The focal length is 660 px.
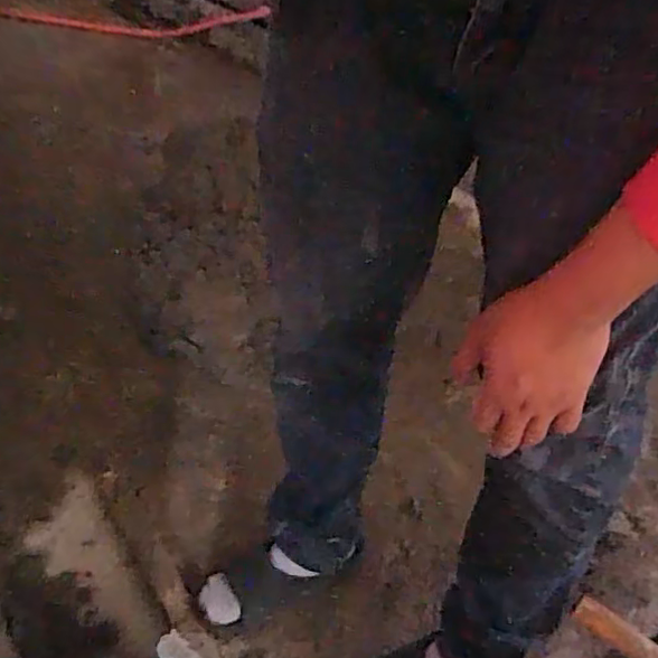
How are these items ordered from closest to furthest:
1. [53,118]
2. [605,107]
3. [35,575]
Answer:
[605,107]
[35,575]
[53,118]

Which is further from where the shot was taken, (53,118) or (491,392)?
(53,118)

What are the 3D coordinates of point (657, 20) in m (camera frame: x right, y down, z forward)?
(0.206, -0.188, 0.486)

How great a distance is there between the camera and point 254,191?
153.7 centimetres

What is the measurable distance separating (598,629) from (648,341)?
356 mm

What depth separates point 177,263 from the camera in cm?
146.9

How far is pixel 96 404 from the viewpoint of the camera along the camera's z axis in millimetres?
1257

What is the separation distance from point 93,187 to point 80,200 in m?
0.05

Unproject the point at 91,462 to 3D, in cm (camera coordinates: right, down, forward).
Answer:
(-43.0, 24.3, 113.5)

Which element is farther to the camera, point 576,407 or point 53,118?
point 53,118

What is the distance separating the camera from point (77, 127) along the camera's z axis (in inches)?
63.55

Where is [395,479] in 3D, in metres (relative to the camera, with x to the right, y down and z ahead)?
(0.108, 0.262, 1.108)

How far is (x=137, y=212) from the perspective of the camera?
1.57 metres

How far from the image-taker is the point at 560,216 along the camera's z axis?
53.9 cm

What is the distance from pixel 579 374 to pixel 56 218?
50.30 inches

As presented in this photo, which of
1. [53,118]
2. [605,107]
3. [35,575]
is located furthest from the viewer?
[53,118]

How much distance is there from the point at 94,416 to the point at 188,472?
24.8 cm

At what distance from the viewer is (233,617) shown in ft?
2.82

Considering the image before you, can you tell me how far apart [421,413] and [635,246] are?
2.503 ft

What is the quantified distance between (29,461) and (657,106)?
1.06 metres

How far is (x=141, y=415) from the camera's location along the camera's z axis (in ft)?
4.04

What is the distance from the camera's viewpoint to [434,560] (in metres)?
1.02
